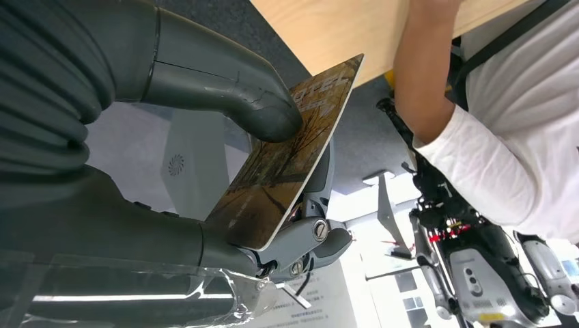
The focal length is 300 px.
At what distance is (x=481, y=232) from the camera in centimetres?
138.2

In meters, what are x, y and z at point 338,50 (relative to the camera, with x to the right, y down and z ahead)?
(0.074, -0.176, 0.440)

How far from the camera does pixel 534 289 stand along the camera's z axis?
1184mm

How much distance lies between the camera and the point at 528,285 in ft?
3.925

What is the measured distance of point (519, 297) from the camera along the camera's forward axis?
117.7 centimetres

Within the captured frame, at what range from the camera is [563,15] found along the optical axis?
1.765 feet

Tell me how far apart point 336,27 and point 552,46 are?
1.478 ft

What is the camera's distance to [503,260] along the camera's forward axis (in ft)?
4.199

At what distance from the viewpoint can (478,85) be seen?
0.672 meters

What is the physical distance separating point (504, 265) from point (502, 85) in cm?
101.1

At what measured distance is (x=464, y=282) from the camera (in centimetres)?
131.7

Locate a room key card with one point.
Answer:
(293, 165)

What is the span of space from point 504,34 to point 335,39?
16.69 inches

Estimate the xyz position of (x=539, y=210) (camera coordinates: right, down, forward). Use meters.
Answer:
(0.434, 0.075, 0.503)

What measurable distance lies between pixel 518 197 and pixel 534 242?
0.958 meters
